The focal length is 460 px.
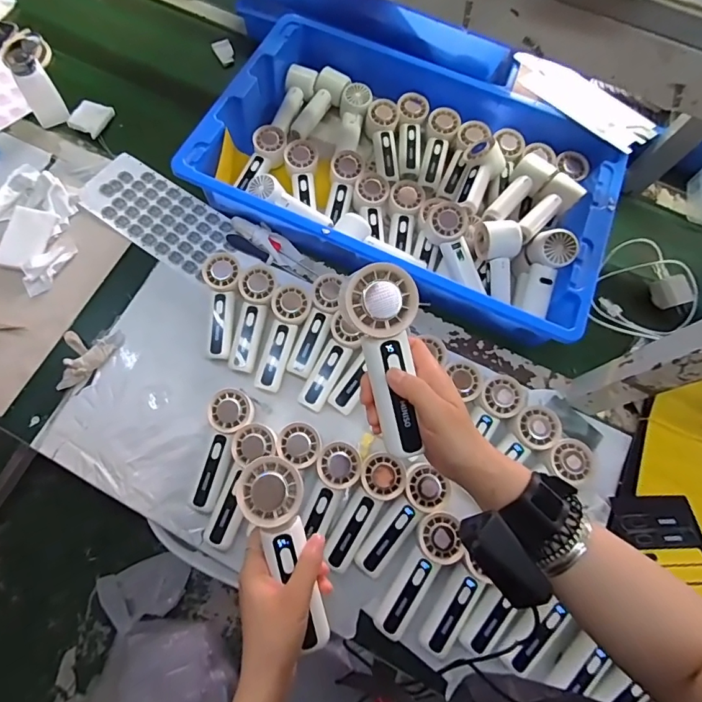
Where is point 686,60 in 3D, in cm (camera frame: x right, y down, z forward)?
(21.6, -18.9, 29.6)

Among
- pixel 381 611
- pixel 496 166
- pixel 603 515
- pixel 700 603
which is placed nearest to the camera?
pixel 700 603

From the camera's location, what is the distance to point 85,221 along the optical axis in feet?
2.418

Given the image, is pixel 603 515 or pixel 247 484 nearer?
pixel 247 484

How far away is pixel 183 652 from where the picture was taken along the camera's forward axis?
1.117 meters

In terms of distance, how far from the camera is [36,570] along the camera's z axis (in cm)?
124.2

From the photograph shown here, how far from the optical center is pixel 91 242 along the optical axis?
725 mm

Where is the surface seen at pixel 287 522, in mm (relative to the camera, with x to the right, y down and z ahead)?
(-57, 147, 414)

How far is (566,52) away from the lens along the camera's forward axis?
0.320 metres

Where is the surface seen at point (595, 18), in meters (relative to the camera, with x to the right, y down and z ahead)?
(0.160, -0.219, 0.294)

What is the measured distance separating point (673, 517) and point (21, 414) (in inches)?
36.05

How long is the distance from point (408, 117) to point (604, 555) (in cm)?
74.3

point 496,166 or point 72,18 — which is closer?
point 496,166

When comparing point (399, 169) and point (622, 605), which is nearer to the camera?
point (622, 605)

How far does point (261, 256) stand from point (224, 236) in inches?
3.00

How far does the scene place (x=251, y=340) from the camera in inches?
26.53

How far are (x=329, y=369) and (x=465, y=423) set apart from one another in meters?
0.331

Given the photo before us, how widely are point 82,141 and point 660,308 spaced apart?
1081 millimetres

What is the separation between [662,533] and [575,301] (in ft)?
1.056

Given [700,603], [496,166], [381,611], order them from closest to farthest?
[700,603] → [381,611] → [496,166]

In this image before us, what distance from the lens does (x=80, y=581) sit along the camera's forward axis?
4.109 ft

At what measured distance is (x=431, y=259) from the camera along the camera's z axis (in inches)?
29.32

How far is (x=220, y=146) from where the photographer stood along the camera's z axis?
709mm
